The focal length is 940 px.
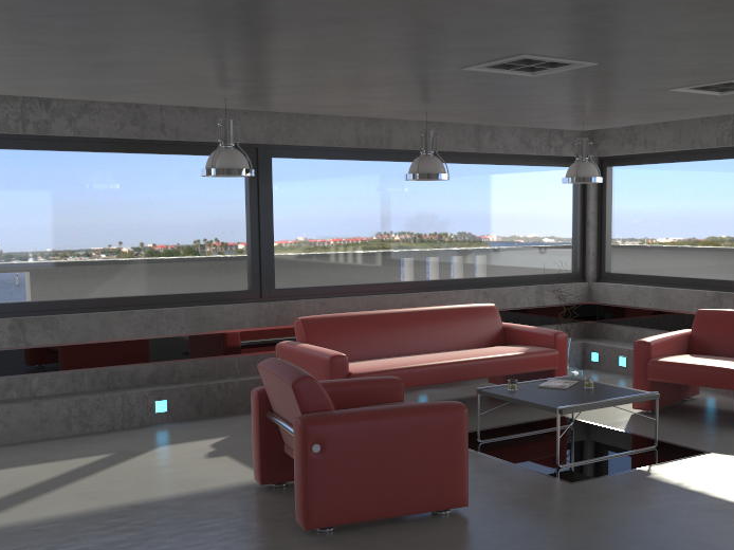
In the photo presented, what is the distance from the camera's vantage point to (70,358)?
26.7 feet

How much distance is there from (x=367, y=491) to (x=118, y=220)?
4203 millimetres

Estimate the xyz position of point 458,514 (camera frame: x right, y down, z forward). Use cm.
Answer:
(55, 143, 551)

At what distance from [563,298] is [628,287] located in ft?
3.79

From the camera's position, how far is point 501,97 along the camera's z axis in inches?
275

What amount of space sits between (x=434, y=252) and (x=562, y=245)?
6.11 ft

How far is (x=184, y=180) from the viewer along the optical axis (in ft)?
28.7

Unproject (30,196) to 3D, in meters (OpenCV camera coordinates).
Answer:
(-2.80, -0.65, 8.07)

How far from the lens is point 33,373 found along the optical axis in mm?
7983

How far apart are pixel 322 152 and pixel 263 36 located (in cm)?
473

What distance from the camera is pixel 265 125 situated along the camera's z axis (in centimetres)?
895

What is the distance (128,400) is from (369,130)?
140 inches

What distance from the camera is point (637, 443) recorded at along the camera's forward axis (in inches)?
281

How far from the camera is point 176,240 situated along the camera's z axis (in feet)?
28.6

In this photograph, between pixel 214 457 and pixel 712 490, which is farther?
pixel 214 457

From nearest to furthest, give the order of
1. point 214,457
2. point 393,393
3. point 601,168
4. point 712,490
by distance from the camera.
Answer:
point 712,490, point 393,393, point 214,457, point 601,168

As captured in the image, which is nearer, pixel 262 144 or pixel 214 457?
pixel 214 457

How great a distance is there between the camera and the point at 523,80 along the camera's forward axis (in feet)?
20.0

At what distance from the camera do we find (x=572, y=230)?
36.7ft

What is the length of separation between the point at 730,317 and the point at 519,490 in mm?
3526

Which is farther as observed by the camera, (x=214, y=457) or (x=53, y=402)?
(x=53, y=402)

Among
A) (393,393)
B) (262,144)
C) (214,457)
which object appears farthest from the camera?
(262,144)

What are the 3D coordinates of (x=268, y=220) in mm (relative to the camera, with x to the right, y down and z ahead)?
(-942, -518, 9109)
